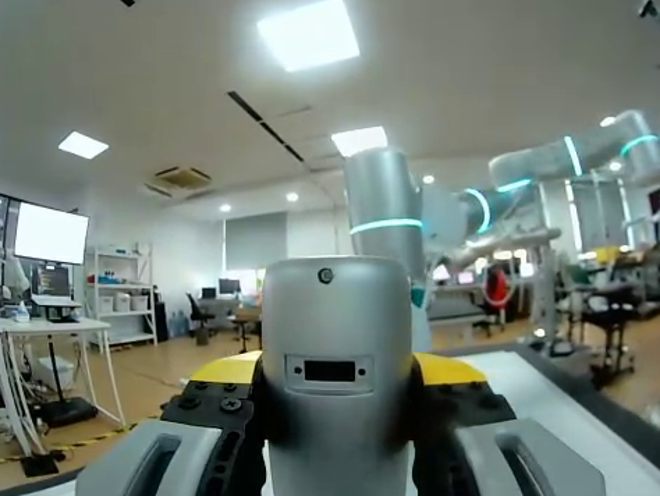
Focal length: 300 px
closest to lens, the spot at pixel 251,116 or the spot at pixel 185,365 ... spot at pixel 251,116
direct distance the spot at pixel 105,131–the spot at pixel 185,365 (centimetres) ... 287
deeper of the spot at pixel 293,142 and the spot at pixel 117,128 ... spot at pixel 293,142
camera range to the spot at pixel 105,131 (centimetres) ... 239
